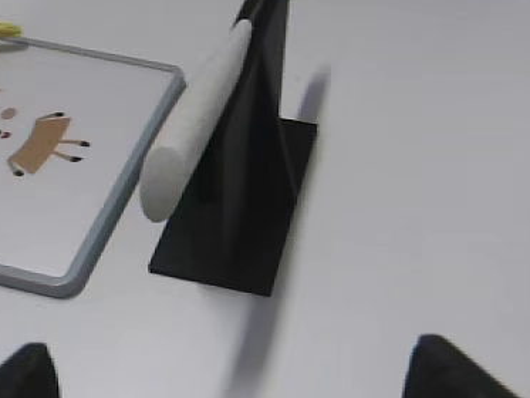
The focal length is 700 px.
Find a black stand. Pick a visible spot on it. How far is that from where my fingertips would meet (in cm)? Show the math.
Where the fingertips would meet: at (236, 395), depth ≈ 12.1 cm
Black stand: at (226, 232), depth ≈ 39.1 cm
Ahead = object depth - fingertip depth = 39.1 - 12.1 = 27.0 cm
Right of the fingertips ≈ -0.8 cm
Down from the fingertips ≈ -3.5 cm
Straight-line distance = sqrt(ahead^2 + right^2 + down^2) = sqrt(27.0^2 + (-0.8)^2 + (-3.5)^2) = 27.2 cm
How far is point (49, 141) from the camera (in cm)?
49.0
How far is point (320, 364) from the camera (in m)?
0.389
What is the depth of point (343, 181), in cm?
47.8
